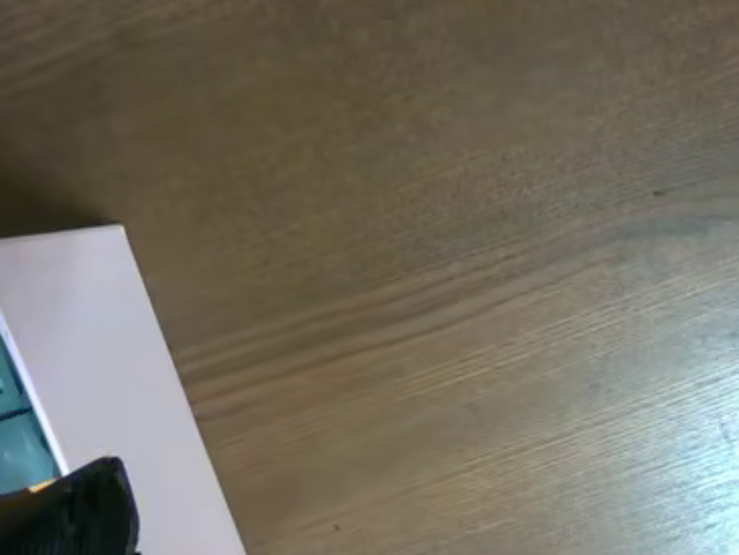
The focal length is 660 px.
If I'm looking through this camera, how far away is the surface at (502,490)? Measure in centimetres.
32.3cm.
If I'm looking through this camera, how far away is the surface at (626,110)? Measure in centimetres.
29.4cm.
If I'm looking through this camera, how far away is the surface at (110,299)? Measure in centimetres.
28.9cm.
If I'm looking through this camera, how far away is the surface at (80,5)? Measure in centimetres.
30.8cm.
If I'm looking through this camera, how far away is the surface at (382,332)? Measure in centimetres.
31.7cm.
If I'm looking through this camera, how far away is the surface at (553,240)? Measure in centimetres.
30.4cm.
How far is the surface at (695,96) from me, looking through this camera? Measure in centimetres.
29.0cm.
